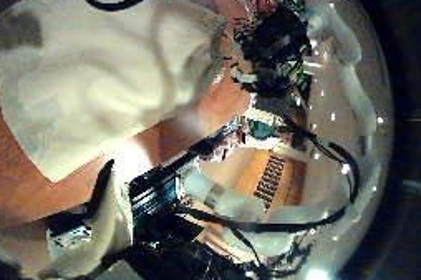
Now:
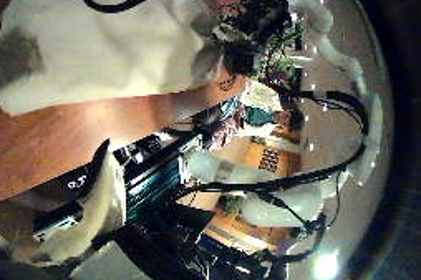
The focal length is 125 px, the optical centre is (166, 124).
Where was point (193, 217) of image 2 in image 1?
[184, 229]
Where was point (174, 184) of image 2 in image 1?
[171, 200]
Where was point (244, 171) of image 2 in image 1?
[232, 197]
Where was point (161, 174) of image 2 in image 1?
[157, 193]
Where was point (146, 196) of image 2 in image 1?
[143, 211]
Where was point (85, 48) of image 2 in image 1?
[85, 123]
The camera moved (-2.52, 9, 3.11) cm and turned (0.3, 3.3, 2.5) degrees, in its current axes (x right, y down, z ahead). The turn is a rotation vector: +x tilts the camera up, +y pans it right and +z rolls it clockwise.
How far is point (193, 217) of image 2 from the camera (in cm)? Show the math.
Same point in image 1: (184, 229)
Lens distortion: too large to triangulate
Depth ≈ 34.3 cm
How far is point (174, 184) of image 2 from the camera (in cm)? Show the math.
Same point in image 1: (171, 200)
Lens distortion: too large to triangulate
Depth ≈ 42.1 cm
